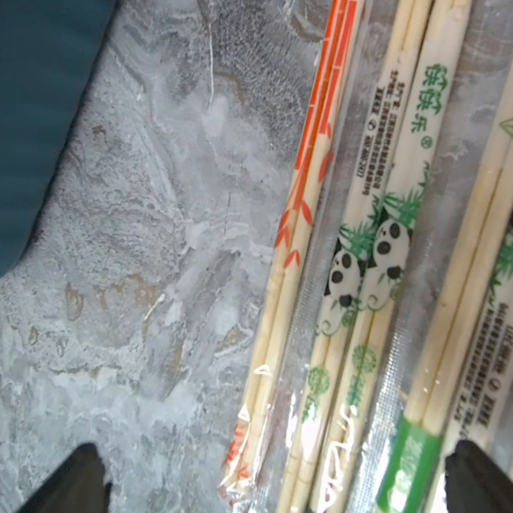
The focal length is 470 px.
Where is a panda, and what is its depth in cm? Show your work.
Pixel: (345, 271)
Opposite edges: (331, 334), (351, 252)
Size in the image = √((351 − 331)² + (334 − 252)²) = 84 px
Actual size ≈ 2.5 cm
Distance = focal length × actual size / size in the image = 470 × 2.5 / 84 = 14.0 cm
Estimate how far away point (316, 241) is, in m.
0.159
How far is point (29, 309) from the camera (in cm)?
23.2
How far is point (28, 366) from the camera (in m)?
0.231
